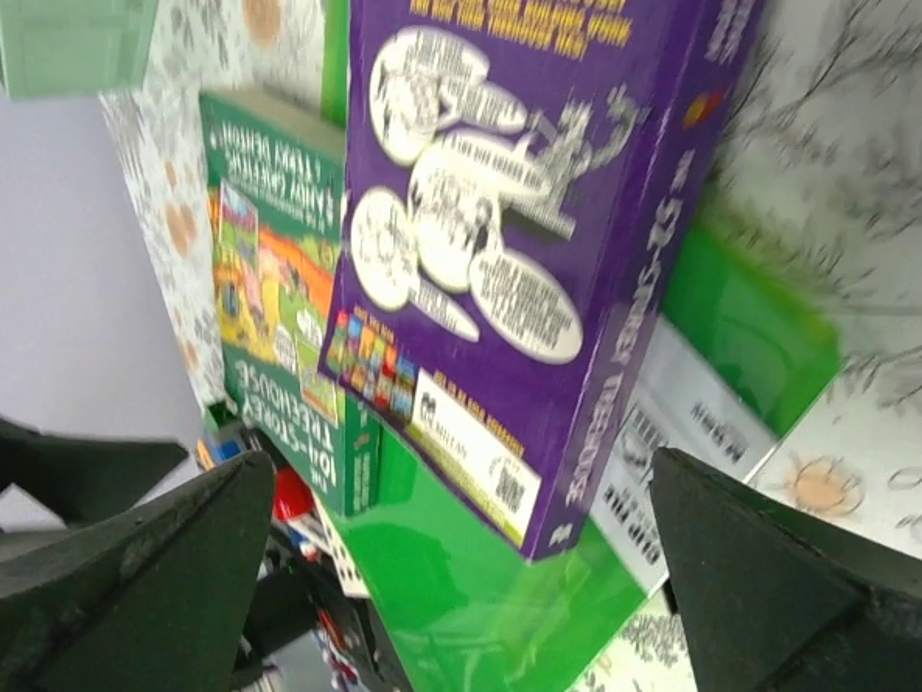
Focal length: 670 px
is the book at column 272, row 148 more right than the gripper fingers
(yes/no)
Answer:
No.
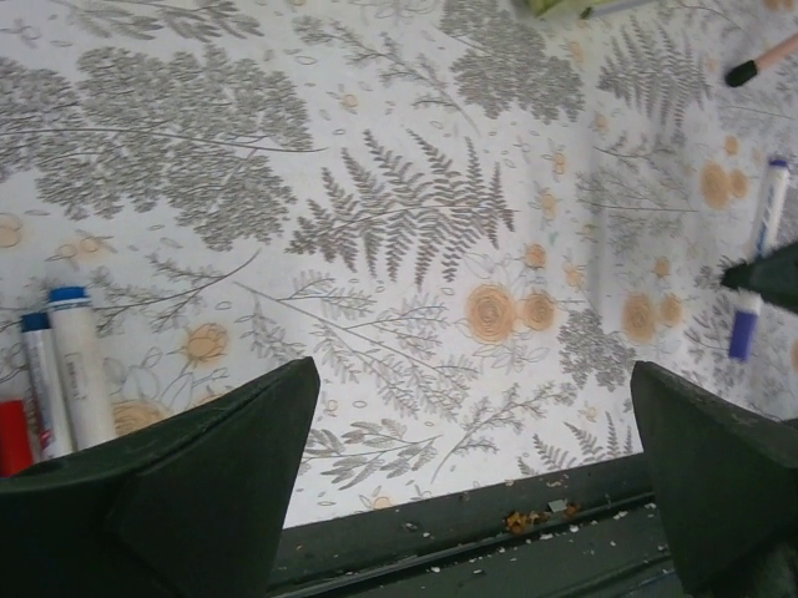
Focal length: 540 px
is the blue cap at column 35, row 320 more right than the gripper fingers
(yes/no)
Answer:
No.
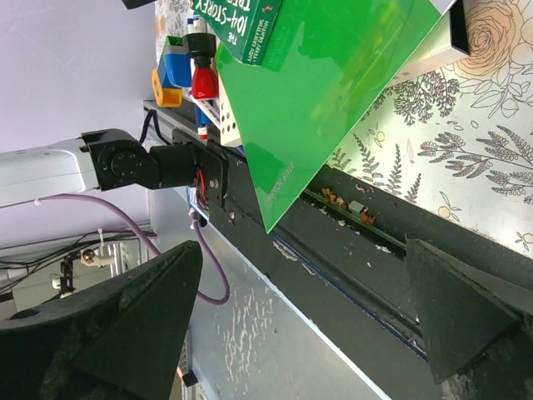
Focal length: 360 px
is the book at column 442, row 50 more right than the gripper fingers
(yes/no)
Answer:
Yes.
